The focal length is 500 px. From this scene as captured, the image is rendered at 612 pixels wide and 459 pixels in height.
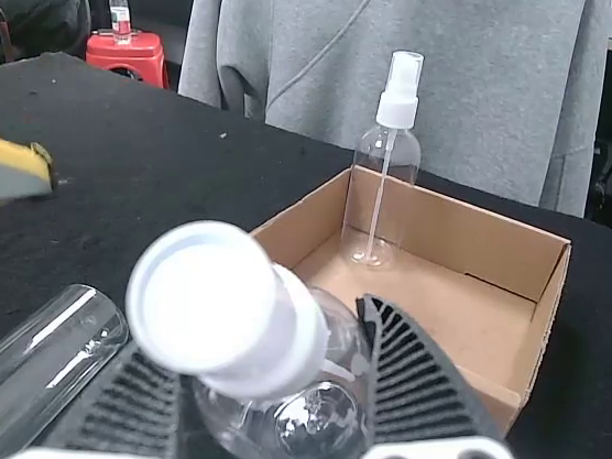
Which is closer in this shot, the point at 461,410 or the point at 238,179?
the point at 461,410

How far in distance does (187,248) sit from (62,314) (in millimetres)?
188

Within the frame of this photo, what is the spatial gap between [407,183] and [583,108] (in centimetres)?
36.8

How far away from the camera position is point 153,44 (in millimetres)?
1715

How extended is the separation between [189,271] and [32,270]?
0.286 m

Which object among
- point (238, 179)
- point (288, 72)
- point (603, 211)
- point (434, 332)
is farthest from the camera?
point (603, 211)

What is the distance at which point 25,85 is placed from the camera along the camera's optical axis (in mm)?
559

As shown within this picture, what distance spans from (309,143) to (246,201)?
125mm

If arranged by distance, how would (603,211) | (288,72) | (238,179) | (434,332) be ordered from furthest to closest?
(603,211) > (288,72) > (238,179) > (434,332)

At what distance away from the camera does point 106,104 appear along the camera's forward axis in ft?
1.748

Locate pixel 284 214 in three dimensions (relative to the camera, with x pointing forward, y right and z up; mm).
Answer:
(312, -14, 10)

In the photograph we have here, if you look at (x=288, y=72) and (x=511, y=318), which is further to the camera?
(x=288, y=72)

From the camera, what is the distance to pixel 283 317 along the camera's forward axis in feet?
0.267

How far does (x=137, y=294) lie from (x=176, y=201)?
325 millimetres

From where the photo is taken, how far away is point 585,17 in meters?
0.526

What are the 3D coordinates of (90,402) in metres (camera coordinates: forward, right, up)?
(0.091, -0.039, -0.031)

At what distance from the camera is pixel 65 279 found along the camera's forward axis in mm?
310

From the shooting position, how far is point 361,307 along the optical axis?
0.126 metres

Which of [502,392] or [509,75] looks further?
[509,75]

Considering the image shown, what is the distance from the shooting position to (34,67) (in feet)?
1.979

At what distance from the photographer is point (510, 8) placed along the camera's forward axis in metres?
0.525

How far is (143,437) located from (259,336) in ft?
0.111

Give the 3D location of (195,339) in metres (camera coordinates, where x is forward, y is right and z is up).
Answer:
(0.073, -0.016, -0.016)
